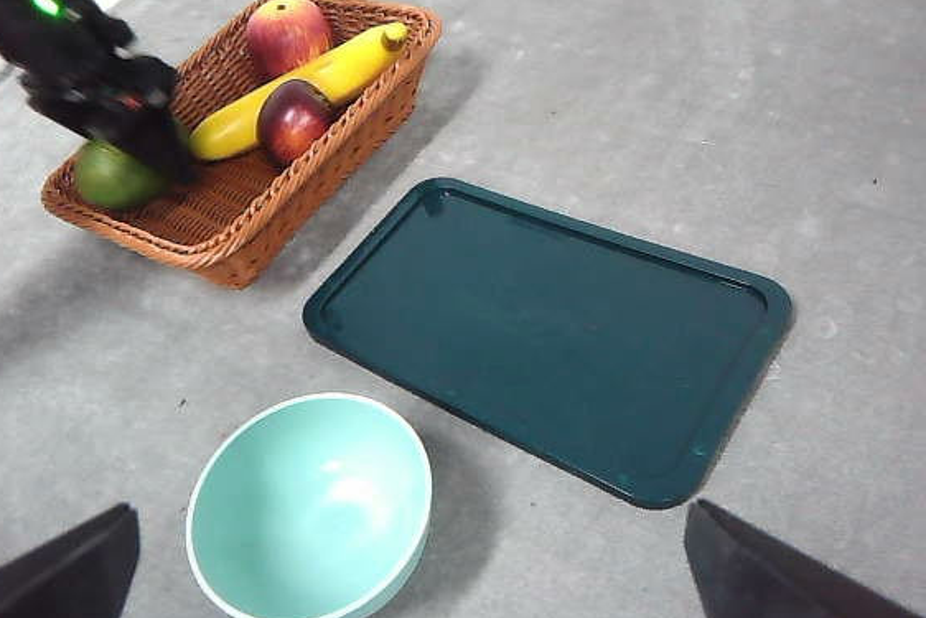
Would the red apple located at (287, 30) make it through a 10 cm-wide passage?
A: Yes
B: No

A

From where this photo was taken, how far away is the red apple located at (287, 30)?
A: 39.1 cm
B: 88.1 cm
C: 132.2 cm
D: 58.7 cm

D

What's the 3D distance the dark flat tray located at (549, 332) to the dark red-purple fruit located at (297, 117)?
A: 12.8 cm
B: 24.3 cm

B

